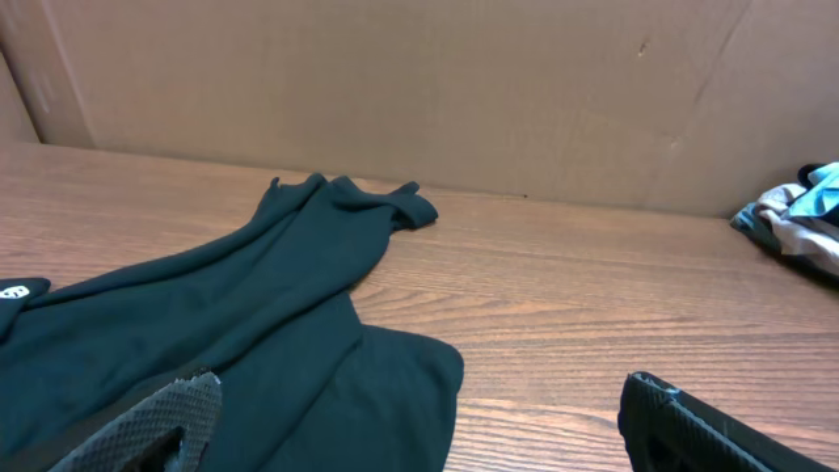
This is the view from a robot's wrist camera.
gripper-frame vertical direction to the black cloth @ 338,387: Down.
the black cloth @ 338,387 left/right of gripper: Left.
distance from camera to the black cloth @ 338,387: 290 mm.
